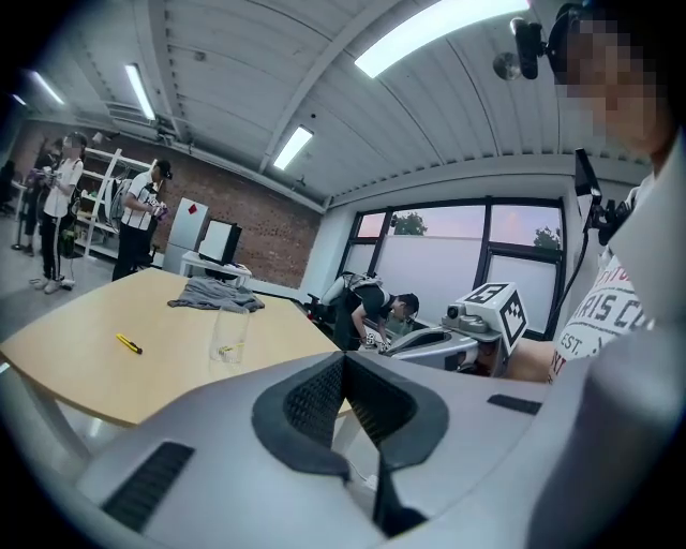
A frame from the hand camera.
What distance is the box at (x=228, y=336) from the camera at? roughly 39 centimetres
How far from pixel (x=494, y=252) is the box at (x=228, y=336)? roughly 244 centimetres
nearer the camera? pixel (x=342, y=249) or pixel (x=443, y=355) pixel (x=443, y=355)
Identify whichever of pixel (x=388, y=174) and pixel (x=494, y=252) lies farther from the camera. pixel (x=388, y=174)
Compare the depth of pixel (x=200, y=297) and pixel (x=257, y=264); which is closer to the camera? pixel (x=200, y=297)
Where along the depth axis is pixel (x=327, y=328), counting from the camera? roughly 291 centimetres
